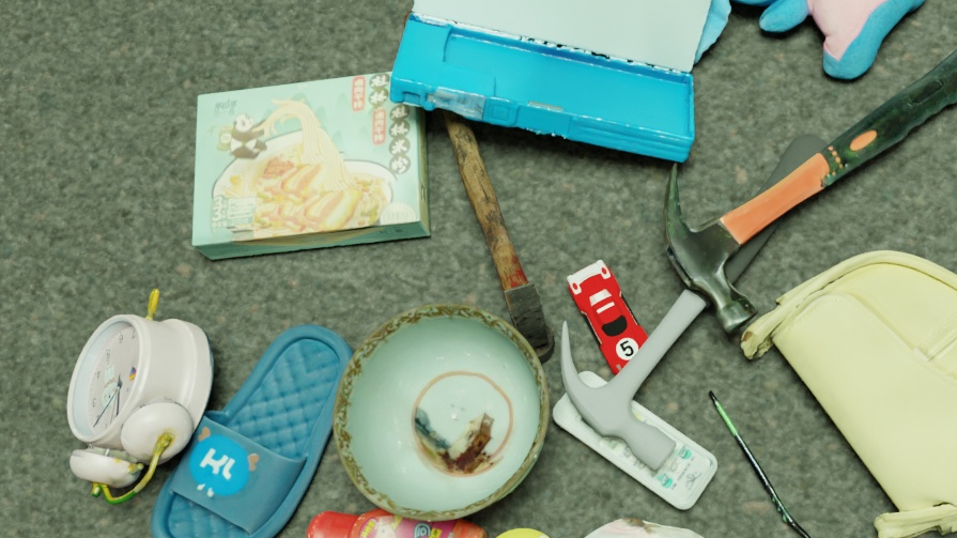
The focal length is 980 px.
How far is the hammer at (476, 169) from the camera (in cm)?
80.7
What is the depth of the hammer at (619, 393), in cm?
78.5
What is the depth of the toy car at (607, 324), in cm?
79.8
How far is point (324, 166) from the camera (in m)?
0.82
